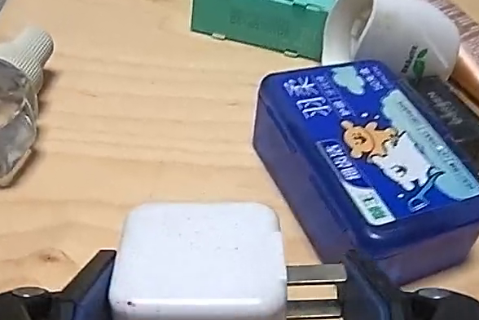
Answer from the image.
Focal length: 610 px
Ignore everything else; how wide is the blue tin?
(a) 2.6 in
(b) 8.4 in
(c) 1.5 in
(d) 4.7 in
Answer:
(a) 2.6 in
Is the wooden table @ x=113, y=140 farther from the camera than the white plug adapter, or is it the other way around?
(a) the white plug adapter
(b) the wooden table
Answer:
(b) the wooden table
